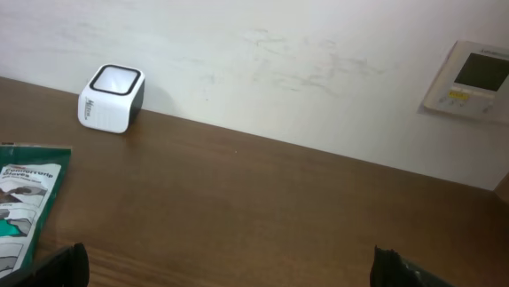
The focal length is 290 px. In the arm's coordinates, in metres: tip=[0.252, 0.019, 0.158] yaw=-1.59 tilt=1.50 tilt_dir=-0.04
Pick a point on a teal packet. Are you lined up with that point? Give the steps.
Teal packet: at (1, 179)
Spot straight below the gripper: below the image
Gap right in the image ≈ -0.237 m
Gap up in the image ≈ 0.214 m
Image right, in the arm's axes = (cos(yaw), sin(yaw)) = (cos(-1.59), sin(-1.59)) = (-0.019, -1.000)
Image up, in the arm's axes = (-sin(yaw), cos(yaw)) = (1.000, -0.019)
Move = gap right · image right + gap up · image up = -0.237 · (-0.019, -1.000) + 0.214 · (1.000, -0.019) = (0.219, 0.233) m
Target = tip + move = (0.252, 0.019) + (0.219, 0.233) = (0.471, 0.252) m
Length of the move = √(0.219² + 0.233²) = 0.320 m
Lined up (within 0.02 m)? 0.320 ≥ 0.02, so no
